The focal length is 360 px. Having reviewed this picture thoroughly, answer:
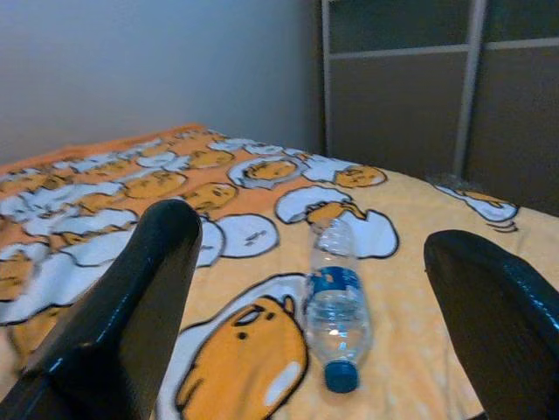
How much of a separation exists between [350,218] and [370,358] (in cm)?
26.2

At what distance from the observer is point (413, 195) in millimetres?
610

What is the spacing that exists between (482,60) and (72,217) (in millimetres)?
1224

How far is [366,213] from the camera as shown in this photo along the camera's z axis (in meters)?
0.56

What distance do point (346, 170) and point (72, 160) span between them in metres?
0.81

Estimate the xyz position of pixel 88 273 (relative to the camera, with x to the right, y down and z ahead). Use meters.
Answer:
(-0.270, 0.088, 0.491)

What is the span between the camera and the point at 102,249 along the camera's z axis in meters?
0.55

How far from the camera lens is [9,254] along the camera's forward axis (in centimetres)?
55.6

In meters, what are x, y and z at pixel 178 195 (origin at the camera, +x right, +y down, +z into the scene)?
(-0.213, -0.030, 0.726)

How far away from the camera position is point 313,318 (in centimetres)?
34.4

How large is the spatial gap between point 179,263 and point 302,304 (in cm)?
32.0

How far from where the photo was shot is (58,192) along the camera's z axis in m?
0.81

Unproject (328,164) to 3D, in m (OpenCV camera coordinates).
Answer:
(0.103, -0.103, 0.794)

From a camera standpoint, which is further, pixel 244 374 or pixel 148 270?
pixel 244 374

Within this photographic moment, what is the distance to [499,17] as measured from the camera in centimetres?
104.8

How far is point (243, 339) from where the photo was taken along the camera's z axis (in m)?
0.35

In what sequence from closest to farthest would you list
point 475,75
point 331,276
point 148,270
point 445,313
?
1. point 148,270
2. point 445,313
3. point 331,276
4. point 475,75

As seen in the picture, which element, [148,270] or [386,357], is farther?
[386,357]

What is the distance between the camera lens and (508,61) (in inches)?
41.87

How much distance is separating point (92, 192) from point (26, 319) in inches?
17.43

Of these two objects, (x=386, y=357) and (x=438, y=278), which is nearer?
(x=438, y=278)

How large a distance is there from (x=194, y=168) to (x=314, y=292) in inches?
23.63

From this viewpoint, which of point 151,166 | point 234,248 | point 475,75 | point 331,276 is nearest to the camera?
point 331,276
